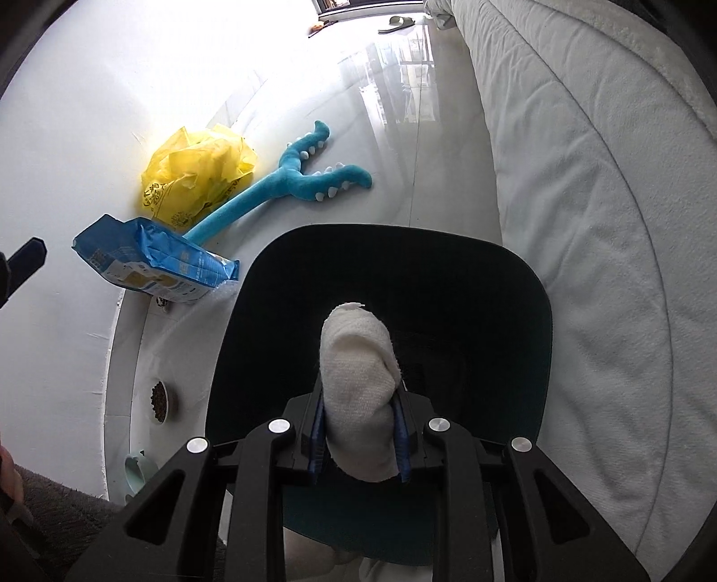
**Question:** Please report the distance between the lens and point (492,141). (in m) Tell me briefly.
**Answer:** From the lens, point (492,141) is about 0.267 m away.

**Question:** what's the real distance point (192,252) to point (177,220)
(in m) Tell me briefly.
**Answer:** The actual distance between point (192,252) and point (177,220) is close to 0.261 m.

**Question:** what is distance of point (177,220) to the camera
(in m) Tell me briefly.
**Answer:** The distance between the lens and point (177,220) is 0.591 m.

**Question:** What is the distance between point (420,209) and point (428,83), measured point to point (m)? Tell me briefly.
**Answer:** Between point (420,209) and point (428,83), the distance is 0.520 m.

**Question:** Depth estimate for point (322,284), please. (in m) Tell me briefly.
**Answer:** The depth of point (322,284) is 0.250 m.

